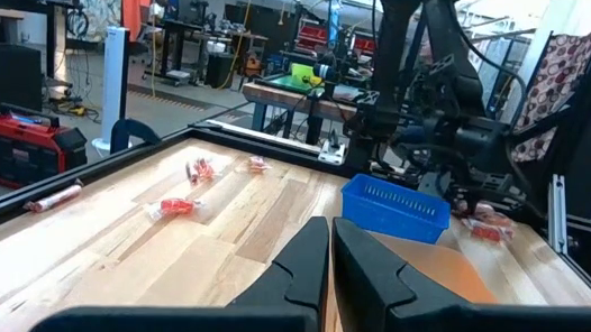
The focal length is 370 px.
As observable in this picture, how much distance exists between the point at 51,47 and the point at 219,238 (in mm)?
4081

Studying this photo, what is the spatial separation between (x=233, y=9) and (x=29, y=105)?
8.476 feet

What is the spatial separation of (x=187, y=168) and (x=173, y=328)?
24.35 inches

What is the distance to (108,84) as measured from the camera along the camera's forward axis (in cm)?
266.6

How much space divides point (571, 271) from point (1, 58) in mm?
3589

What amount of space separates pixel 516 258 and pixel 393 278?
0.605m

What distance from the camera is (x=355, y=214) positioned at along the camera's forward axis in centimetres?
52.2

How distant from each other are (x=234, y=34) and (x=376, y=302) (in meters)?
4.985

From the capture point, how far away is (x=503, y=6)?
170.40 inches

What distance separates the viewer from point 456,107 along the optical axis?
554mm

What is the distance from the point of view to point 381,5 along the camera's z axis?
687mm

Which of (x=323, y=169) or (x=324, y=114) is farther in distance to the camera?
(x=324, y=114)

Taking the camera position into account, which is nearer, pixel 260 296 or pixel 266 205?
pixel 260 296

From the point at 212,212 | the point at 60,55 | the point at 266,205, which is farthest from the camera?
the point at 60,55

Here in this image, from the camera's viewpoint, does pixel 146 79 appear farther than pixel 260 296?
Yes

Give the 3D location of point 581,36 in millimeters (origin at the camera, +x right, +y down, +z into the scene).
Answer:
(2893, -1313, 3629)

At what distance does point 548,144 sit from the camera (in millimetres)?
685

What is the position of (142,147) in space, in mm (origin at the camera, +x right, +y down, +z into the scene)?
(-273, -33, 651)

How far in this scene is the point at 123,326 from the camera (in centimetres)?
3.4

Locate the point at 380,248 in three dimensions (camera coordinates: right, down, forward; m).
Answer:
(0.019, 0.018, 0.081)

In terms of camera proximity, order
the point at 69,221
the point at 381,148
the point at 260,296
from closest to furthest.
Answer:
1. the point at 260,296
2. the point at 69,221
3. the point at 381,148

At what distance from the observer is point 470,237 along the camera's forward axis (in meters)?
0.603

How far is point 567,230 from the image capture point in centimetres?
70.3
